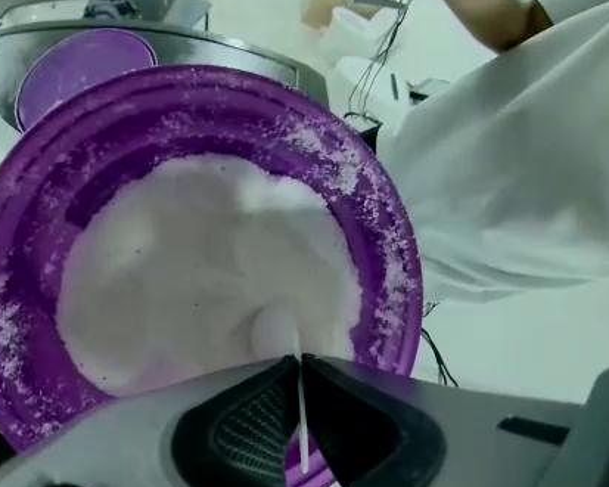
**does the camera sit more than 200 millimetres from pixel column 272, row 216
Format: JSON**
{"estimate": false}

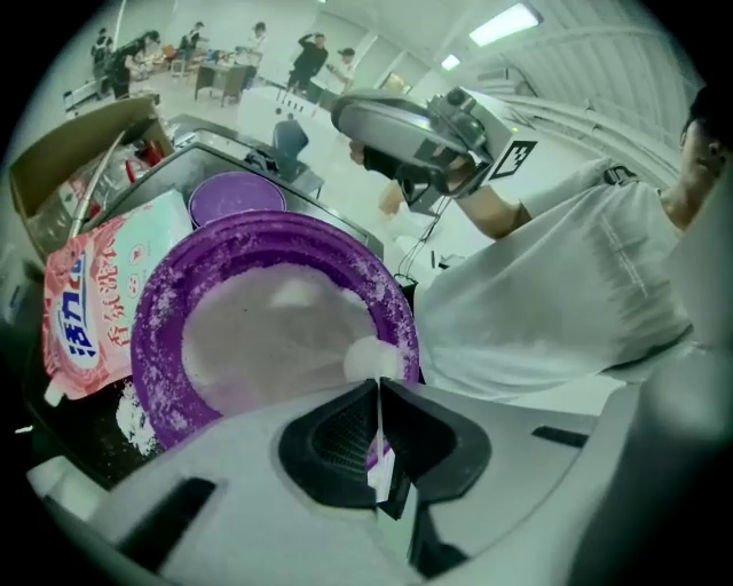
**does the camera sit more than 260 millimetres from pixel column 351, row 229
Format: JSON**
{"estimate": true}

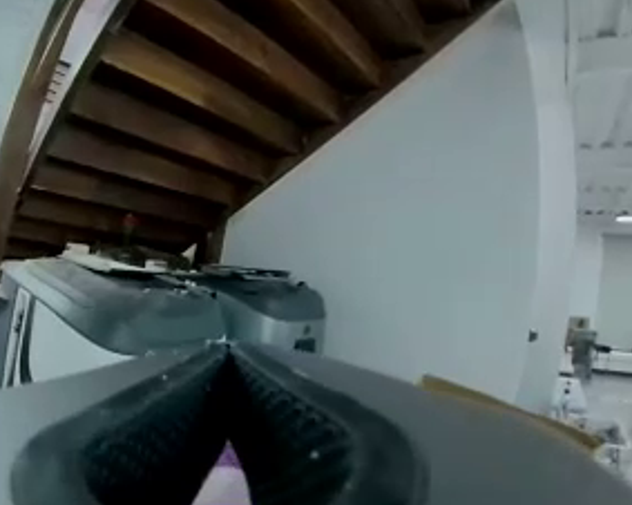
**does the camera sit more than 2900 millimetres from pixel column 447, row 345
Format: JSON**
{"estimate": false}

